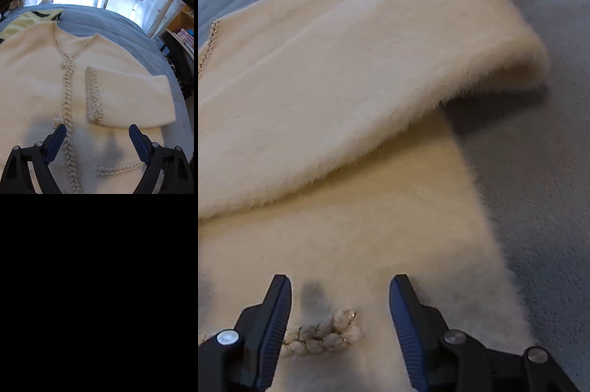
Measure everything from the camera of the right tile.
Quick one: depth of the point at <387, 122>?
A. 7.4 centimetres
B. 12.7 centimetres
B. 12.7 centimetres
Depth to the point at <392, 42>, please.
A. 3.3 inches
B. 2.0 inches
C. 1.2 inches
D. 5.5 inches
D. 5.5 inches
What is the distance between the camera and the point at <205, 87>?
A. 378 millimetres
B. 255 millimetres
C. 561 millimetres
B. 255 millimetres
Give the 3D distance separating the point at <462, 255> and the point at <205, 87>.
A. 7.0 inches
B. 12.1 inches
B. 12.1 inches
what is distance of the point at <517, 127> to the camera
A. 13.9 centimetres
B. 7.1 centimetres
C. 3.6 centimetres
A. 13.9 centimetres
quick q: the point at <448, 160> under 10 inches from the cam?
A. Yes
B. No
A. Yes
